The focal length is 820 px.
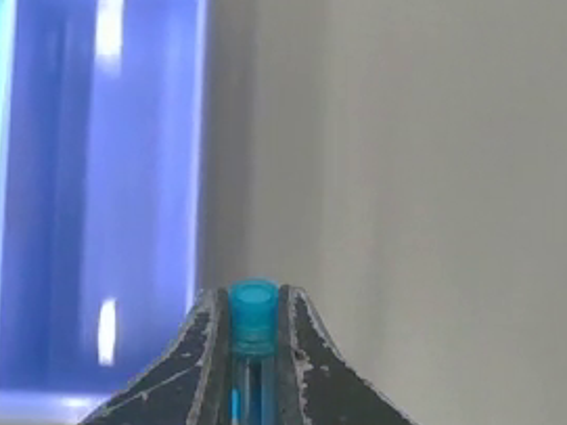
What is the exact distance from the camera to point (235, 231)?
1.215 feet

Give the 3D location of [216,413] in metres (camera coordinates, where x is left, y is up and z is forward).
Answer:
(0.008, -0.022, 0.092)

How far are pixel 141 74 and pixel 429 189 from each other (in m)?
0.14

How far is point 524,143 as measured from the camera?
1.205ft

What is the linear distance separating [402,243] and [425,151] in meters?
0.04

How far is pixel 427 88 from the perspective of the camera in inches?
14.58

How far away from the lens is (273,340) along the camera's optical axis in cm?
11.7

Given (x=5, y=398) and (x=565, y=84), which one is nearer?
(x=5, y=398)

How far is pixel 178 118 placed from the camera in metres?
0.37

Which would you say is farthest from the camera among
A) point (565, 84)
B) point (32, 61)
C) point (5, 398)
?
point (565, 84)

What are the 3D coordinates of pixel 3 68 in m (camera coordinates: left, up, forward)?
(0.105, 0.054, 0.305)

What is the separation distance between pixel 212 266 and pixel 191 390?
10.84 inches

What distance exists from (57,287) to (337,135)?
5.66 inches

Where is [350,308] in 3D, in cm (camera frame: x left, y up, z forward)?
(-3.0, -4.3, 36.7)

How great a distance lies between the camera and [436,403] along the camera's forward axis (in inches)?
14.29

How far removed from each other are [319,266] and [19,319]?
129 mm

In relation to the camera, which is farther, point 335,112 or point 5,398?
point 335,112

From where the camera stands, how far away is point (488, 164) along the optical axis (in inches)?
14.47

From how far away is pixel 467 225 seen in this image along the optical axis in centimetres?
36.6

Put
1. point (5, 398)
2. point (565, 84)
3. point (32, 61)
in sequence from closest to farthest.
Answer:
point (5, 398) < point (32, 61) < point (565, 84)

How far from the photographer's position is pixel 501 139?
36.8 centimetres

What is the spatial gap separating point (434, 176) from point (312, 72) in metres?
0.07
